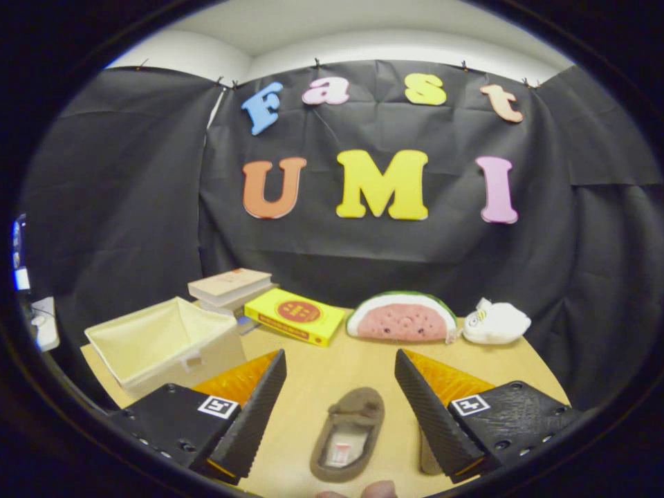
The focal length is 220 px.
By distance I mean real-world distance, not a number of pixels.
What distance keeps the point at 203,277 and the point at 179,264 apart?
183 millimetres

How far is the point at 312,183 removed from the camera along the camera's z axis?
2.965 feet

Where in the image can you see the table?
(354, 359)

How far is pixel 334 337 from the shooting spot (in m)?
0.58

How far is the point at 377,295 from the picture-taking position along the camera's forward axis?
602 millimetres

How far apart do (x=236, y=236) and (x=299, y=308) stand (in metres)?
0.60

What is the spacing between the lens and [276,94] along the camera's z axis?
882mm

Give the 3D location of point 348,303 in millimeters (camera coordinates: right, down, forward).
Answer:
(69, 265, 912)

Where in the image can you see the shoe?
(349, 434)

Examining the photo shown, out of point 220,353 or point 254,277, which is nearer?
point 220,353

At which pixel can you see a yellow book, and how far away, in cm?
(295, 316), 58.7 cm

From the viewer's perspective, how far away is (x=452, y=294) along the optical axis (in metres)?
0.79

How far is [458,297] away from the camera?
78.0 centimetres

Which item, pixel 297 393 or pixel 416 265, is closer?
pixel 297 393

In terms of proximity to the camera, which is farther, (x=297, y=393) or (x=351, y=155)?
(x=351, y=155)

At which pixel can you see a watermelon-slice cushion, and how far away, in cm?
(402,318), 53.2 cm

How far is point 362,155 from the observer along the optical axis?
824mm

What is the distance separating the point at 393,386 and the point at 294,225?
0.78m

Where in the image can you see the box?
[164, 346]

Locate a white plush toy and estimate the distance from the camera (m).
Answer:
(496, 321), 0.432 m

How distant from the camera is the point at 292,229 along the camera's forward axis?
37.38 inches

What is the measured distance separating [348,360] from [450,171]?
82.3 cm

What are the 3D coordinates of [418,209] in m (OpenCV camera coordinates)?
(0.328, -0.172, 0.792)
